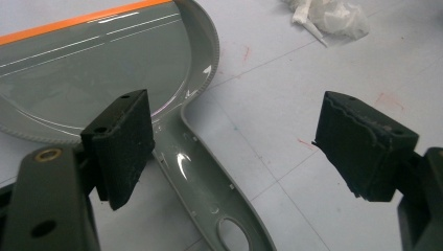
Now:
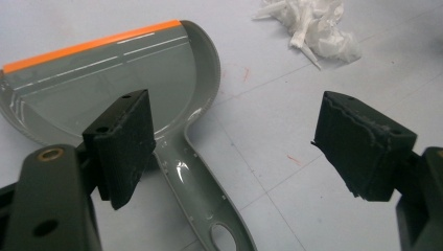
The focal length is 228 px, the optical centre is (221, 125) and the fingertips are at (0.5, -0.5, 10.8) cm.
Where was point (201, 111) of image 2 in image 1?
[197, 92]
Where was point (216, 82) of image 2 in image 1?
[214, 62]
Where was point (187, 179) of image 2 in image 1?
[187, 168]
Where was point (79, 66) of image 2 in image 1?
[57, 46]
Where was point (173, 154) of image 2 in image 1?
[169, 140]
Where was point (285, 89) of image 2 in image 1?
[290, 68]
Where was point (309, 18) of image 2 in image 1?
out of view
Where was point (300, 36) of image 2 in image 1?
[303, 10]
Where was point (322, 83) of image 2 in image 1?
[329, 60]
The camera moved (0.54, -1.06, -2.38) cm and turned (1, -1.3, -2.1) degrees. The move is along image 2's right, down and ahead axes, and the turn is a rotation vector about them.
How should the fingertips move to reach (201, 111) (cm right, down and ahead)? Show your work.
In image 1: (197, 92)
Lens distortion: small
With the camera's turn undone = (197, 92) rotated by (-1, 1.3, 2.1) degrees = (203, 95)
Shift in y = 95 - 111 = -16 px
Pixels from centre = 95 - 125 = -30 px
Depth = (focal length * move down - pixels from centre * move ahead) / shift = (228 * (-1.06) - (-30) * (-2.38)) / (-16) = (-241.68 - 71.4) / (-16) = -313.08 / (-16) = 19.6 cm
Right of the camera = (x - centre x) * depth / focal length = (201 - 221) * 19.6 / 228 = -1.7 cm
Down from the camera = (y - centre y) * depth / focal length = (111 - 125) * 19.6 / 228 = -1.2 cm
From the fingertips = (right, down, depth) - fingertips = (-1.7, -1.2, 19.6) - (0.5, -0.5, 10.8) = (-2.2, -0.7, 8.8) cm
Would closing now pinch that exact spot? no
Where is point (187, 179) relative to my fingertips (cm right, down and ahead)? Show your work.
In image 1: (187, 168)
Lens distortion: small
With the camera's turn undone = (187, 168) rotated by (-1, 1.3, 2.1) degrees = (191, 171)
Shift in y = 171 - 179 = -8 px, too small to triangulate
Depth: about 17.1 cm
Right of the camera = (x - centre x) * depth / focal length = (187 - 221) * 17.1 / 228 = -2.6 cm
Down from the camera = (y - centre y) * depth / focal length = (179 - 125) * 17.1 / 228 = 4.1 cm
From the fingertips = (right, down, depth) - fingertips = (-2.6, 4.1, 17.1) - (0.5, -0.5, 10.8) = (-3.1, 4.6, 6.3) cm
Would closing now pinch that exact spot? no
